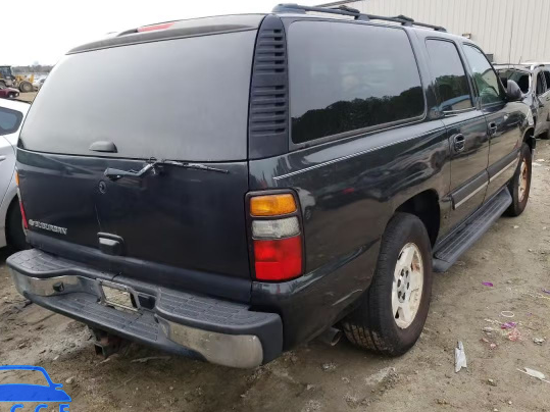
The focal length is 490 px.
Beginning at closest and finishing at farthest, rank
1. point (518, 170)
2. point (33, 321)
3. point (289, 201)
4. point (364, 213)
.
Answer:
point (289, 201)
point (364, 213)
point (33, 321)
point (518, 170)

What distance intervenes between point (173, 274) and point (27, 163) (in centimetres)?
119

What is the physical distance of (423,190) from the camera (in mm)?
2957

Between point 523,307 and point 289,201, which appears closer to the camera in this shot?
point 289,201

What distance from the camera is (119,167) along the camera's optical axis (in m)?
2.26

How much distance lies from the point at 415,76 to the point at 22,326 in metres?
3.23

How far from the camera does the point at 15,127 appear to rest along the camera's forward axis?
4.64 metres

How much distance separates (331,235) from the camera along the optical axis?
85.8 inches

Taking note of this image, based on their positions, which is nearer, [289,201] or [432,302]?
[289,201]

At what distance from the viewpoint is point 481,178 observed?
3972 millimetres

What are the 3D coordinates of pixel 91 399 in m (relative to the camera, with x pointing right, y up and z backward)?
(-1.02, -1.07, -2.70)

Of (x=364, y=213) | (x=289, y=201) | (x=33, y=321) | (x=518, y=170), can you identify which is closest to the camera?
(x=289, y=201)

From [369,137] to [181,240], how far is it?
1.10 m

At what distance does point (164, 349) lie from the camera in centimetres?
219

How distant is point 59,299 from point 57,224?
0.40 metres

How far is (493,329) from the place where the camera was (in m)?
3.29

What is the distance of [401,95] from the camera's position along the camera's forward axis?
2.92 m

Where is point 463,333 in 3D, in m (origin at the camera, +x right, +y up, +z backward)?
(1.25, -0.85, -3.25)

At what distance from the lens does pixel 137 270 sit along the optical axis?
2359 millimetres

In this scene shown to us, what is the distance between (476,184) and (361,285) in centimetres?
190

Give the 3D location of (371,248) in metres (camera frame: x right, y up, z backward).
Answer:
(0.50, -0.22, -2.50)

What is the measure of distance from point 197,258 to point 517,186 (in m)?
4.47

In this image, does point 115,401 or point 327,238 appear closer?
point 327,238
